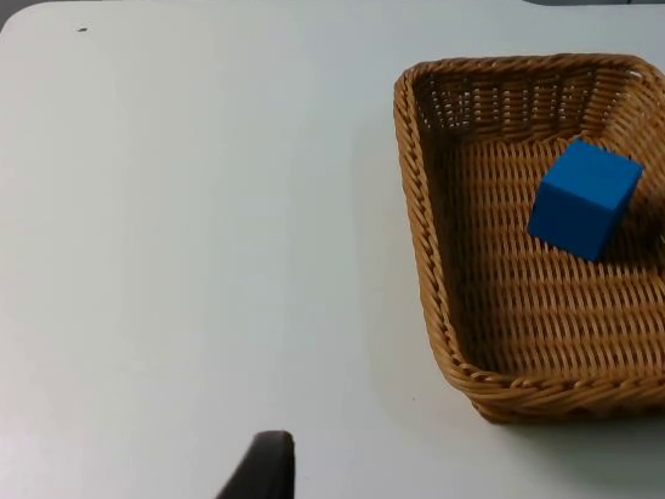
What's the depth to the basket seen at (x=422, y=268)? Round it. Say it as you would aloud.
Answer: Forty-four centimetres.
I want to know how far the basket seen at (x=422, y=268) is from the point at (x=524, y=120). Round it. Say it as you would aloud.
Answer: Twenty-one centimetres.
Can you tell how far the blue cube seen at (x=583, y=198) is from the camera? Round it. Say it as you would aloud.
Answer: Forty-seven centimetres.
